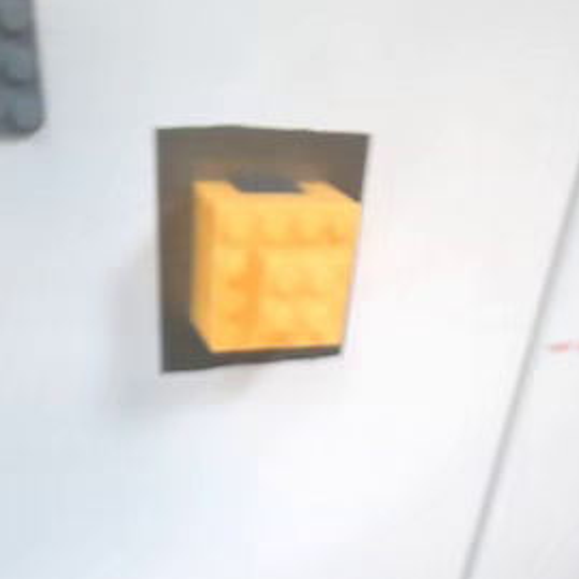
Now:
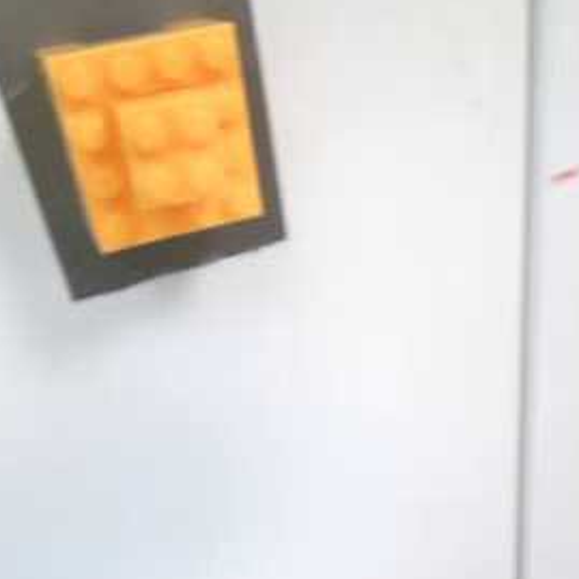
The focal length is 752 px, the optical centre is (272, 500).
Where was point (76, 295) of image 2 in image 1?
[163, 369]
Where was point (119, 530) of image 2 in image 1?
[138, 562]
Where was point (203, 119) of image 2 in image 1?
[324, 274]
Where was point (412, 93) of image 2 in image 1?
[462, 266]
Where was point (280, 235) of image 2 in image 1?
[336, 352]
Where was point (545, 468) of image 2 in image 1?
[489, 568]
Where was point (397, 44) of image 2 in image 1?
[460, 229]
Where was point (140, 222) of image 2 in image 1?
[250, 336]
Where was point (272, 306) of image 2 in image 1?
[314, 404]
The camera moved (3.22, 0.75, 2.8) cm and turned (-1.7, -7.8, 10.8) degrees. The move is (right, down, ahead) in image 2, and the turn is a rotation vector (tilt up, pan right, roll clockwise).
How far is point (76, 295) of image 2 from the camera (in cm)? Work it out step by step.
In image 1: (163, 369)
Lens distortion: small
Corrected for the turn = (163, 369) rotated by (1.7, 7.8, -10.8) degrees = (241, 361)
Parallax in x = 241 - 76 = 165 px
Pixels from centre = 241 - 272 = -31 px
Depth = (focal length * move right - pixels from centre * move ahead) / parallax = (752 * 3.22 - (-31) * 2.8) / 165 = (2421.44 - (-86.8)) / 165 = 2508.24 / 165 = 15.2 cm
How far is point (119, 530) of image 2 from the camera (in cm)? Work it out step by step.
In image 1: (138, 562)
Lens distortion: small
Corrected for the turn = (138, 562) rotated by (1.7, 7.8, -10.8) degrees = (253, 553)
Parallax in x = 253 - 119 = 134 px
Pixels from centre = 253 - 272 = -19 px
Depth = (focal length * move right - pixels from centre * move ahead) / parallax = (752 * 3.22 - (-19) * 2.8) / 134 = (2421.44 - (-53.2)) / 134 = 2474.64 / 134 = 18.5 cm
